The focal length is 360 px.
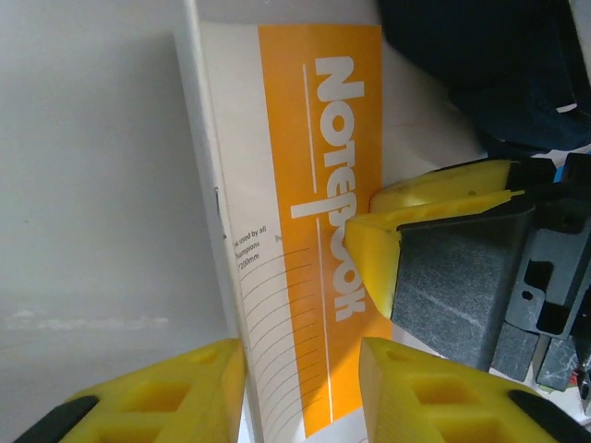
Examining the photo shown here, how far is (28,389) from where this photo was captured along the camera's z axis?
4.54 inches

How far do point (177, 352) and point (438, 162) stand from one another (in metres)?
0.16

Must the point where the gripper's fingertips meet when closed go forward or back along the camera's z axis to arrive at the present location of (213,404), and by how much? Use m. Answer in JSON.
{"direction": "back", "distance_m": 0.029}

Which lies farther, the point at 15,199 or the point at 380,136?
the point at 380,136

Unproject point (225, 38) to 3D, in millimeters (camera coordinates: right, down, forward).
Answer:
(-24, -63, 124)

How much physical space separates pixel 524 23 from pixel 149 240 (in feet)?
0.53

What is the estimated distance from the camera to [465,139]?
209 mm

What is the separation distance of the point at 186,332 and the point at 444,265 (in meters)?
0.10

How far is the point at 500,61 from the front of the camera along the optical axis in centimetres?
15.3

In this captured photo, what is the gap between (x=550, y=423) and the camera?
55mm

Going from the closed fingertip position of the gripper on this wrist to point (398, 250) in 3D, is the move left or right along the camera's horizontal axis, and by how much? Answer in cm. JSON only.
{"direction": "right", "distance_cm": 3.1}

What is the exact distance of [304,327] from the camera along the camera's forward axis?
0.562ft

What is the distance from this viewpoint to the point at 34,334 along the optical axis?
0.11m

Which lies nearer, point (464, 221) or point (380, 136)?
point (464, 221)

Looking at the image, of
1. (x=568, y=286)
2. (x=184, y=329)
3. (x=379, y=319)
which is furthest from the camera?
(x=379, y=319)

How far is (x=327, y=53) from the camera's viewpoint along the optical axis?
14.6 cm

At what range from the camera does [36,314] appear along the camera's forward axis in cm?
11.2

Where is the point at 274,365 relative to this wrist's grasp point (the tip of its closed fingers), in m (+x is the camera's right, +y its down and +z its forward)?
(-0.011, 0.033, 0.075)

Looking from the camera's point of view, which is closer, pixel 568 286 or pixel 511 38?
pixel 568 286

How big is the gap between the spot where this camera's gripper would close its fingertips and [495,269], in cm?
5.8

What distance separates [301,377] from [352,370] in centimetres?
3.4

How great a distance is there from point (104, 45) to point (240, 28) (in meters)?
0.04

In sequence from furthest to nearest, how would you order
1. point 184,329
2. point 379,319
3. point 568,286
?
point 379,319, point 184,329, point 568,286

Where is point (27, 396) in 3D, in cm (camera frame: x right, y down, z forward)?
(-8.6, 5.6, 11.6)

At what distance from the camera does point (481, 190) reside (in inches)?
5.93

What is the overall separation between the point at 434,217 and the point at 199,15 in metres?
0.10

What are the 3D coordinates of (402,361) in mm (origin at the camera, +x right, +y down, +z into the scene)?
(22, 30, 76)
